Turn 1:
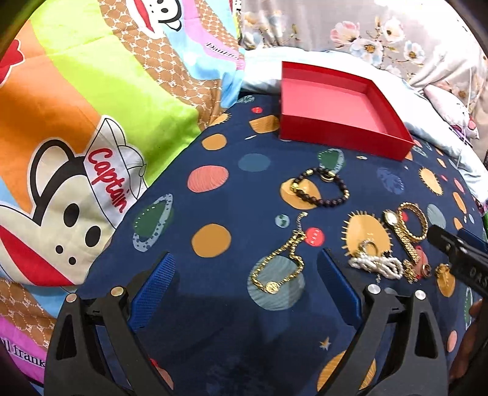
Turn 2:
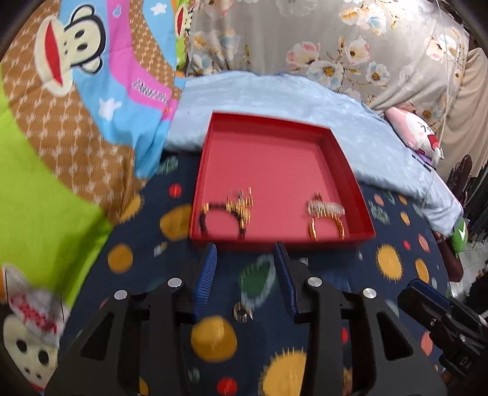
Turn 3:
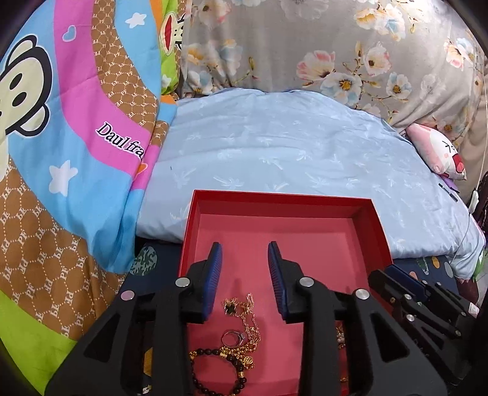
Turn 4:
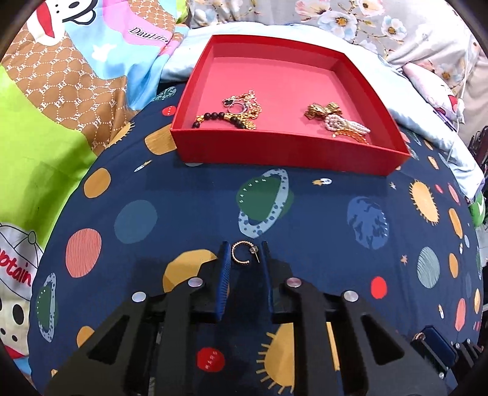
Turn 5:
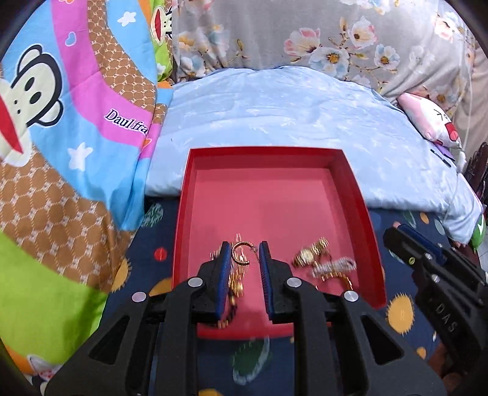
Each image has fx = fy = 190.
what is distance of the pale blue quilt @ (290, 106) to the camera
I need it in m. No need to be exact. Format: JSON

{"estimate_m": 0.52}

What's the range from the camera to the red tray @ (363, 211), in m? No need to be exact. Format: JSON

{"estimate_m": 0.22}

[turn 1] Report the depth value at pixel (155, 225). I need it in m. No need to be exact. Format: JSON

{"estimate_m": 0.17}

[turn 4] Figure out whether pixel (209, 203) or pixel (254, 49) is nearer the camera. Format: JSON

{"estimate": "pixel (209, 203)"}

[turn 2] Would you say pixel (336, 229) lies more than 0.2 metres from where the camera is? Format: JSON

{"estimate": true}

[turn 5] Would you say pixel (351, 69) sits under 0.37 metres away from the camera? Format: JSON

{"estimate": false}

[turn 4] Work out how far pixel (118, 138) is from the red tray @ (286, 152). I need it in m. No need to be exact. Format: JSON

{"estimate_m": 0.21}

